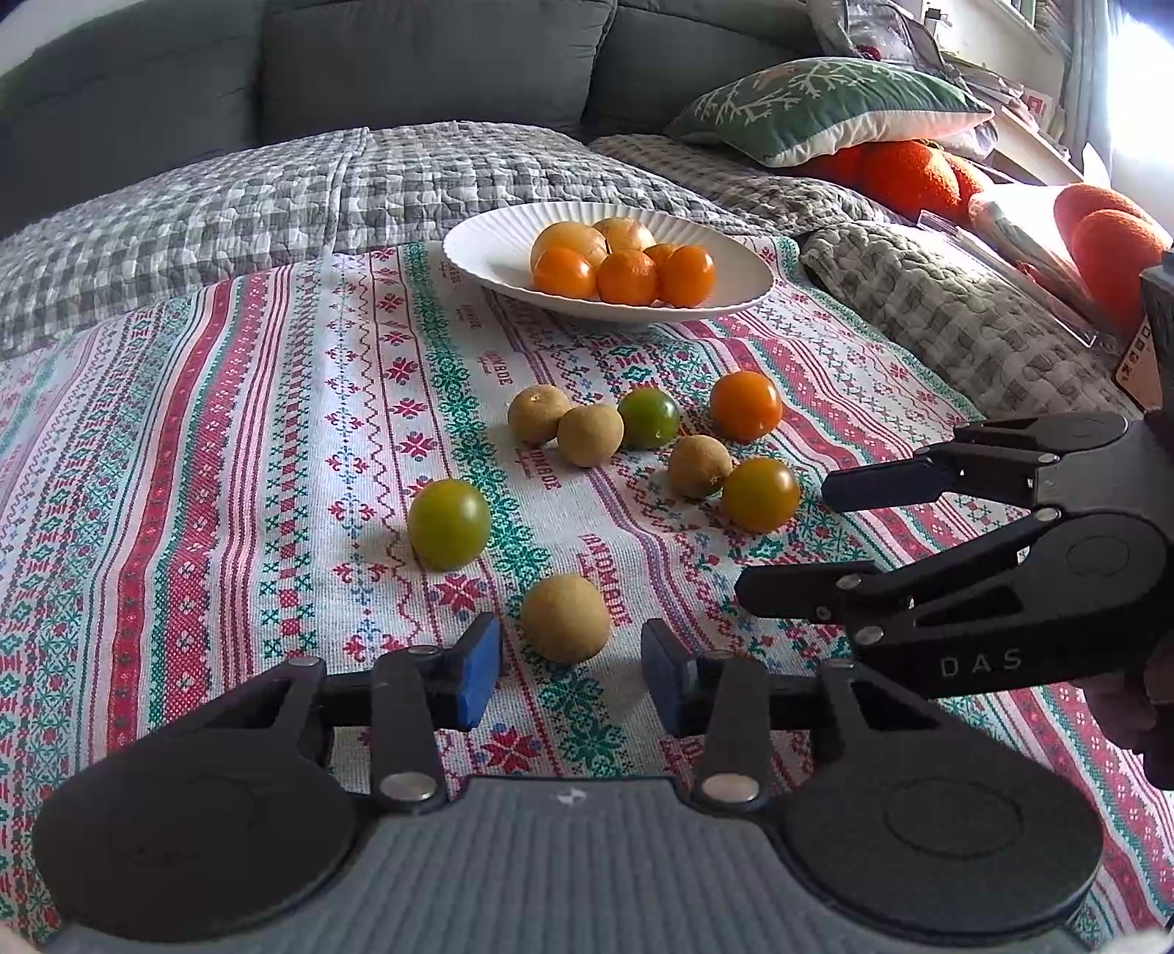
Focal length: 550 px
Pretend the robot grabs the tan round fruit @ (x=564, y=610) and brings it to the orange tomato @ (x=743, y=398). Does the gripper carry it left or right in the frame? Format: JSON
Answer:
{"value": "right"}
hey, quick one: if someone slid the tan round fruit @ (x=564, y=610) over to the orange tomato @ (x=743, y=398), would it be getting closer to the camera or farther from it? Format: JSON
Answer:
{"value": "farther"}
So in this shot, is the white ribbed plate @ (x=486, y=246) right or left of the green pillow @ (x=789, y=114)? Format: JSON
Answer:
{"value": "left"}
